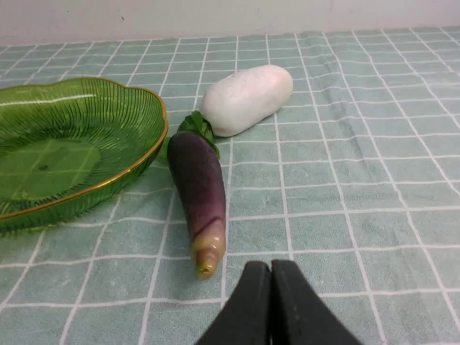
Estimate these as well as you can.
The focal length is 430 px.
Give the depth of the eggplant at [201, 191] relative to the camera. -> The camera is 12.9 in from the eggplant at [201, 191].
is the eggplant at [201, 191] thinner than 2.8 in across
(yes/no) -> Yes
